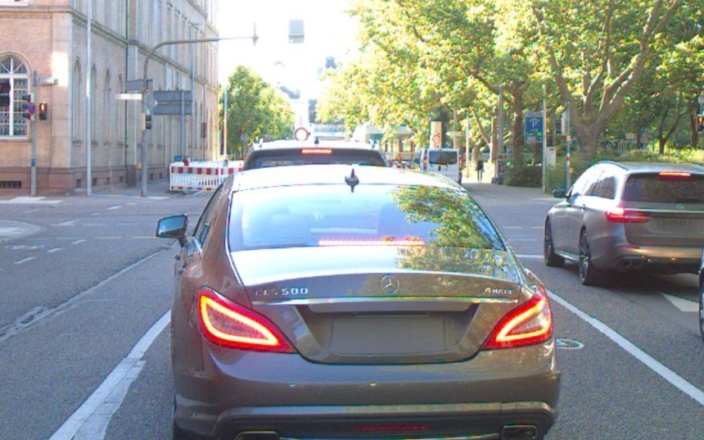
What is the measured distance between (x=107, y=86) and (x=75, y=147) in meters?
7.63

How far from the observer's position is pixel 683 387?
891 centimetres

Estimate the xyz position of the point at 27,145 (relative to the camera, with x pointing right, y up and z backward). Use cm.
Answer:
(-1082, 237, -4414)

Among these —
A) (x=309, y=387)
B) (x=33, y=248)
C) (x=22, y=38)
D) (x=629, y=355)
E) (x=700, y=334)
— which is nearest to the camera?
(x=309, y=387)

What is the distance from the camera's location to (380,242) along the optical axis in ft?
20.3

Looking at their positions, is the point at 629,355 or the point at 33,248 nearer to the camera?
the point at 629,355

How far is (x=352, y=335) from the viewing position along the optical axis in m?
5.72

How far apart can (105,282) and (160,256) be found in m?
4.27

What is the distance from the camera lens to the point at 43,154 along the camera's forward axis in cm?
4419

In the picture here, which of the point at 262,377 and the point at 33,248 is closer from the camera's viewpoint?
the point at 262,377

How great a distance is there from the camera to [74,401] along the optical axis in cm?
843

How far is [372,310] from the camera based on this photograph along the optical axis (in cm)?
569

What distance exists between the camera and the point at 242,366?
5.71 m

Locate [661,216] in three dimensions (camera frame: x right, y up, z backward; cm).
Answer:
(355, 3, -1514)

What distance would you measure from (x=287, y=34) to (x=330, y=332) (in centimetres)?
4259

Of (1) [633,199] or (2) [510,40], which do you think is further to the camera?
(2) [510,40]

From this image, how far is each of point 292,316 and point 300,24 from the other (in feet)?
140

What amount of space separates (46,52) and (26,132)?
2711 mm

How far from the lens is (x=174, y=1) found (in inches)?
2740

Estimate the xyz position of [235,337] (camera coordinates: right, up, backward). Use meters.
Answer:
(-0.50, -0.48, -5.69)

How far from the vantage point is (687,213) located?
15363 millimetres

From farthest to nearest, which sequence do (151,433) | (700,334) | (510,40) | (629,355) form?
(510,40)
(700,334)
(629,355)
(151,433)

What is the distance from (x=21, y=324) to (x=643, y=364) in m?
5.71
